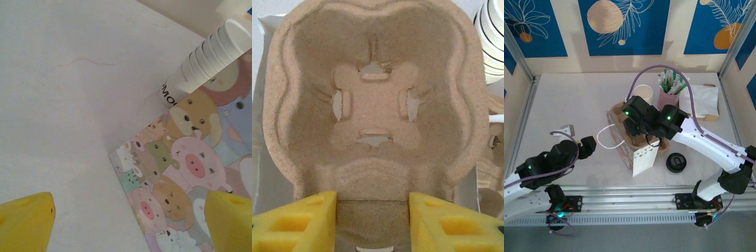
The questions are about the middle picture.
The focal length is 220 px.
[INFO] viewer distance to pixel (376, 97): 12.8cm
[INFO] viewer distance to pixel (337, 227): 8.8cm
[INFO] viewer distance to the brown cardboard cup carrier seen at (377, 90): 12.8cm
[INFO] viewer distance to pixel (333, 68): 12.4cm
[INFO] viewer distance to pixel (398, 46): 11.8cm
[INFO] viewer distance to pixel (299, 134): 9.8cm
